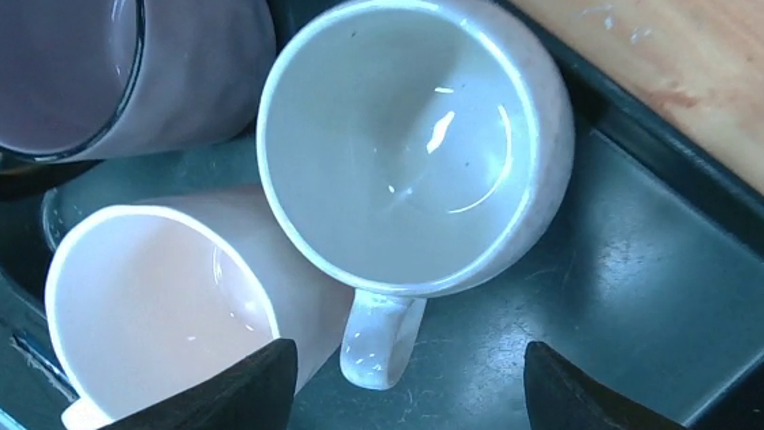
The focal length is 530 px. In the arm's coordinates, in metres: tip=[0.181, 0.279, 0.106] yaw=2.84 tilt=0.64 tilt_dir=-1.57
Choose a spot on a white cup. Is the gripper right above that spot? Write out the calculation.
White cup: at (415, 125)
Where the gripper would land: (460, 279)
Error right in the image ~ -0.017 m
Error up in the image ~ 0.066 m
Image right, in the arm's axes = (cos(yaw), sin(yaw)) = (cos(2.84), sin(2.84)) = (-0.955, 0.297)
Image up, in the arm's axes = (-sin(yaw), cos(yaw)) = (-0.297, -0.955)
Move = error right * image right + error up * image up = -0.017 * (-0.955, 0.297) + 0.066 * (-0.297, -0.955) = (-0.003, -0.068) m
Target = tip + move = (0.181, 0.279) + (-0.003, -0.068) = (0.178, 0.211) m
Length of the move = sqrt((-0.003)**2 + (-0.068)**2) = 0.068 m
Lined up (within 0.02 m)? 0.068 >= 0.02, so no
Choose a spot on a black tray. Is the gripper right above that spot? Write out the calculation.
Black tray: at (669, 280)
Where the gripper would land: (460, 279)
Error right in the image ~ 0.086 m
Error up in the image ~ 0.005 m
Image right, in the arm's axes = (cos(yaw), sin(yaw)) = (cos(2.84), sin(2.84)) = (-0.955, 0.297)
Image up, in the arm's axes = (-sin(yaw), cos(yaw)) = (-0.297, -0.955)
Move = error right * image right + error up * image up = 0.086 * (-0.955, 0.297) + 0.005 * (-0.297, -0.955) = (-0.084, 0.021) m
Target = tip + move = (0.181, 0.279) + (-0.084, 0.021) = (0.097, 0.300) m
Length of the move = sqrt((-0.084)**2 + 0.021**2) = 0.087 m
Lined up (within 0.02 m)? 0.087 >= 0.02, so no
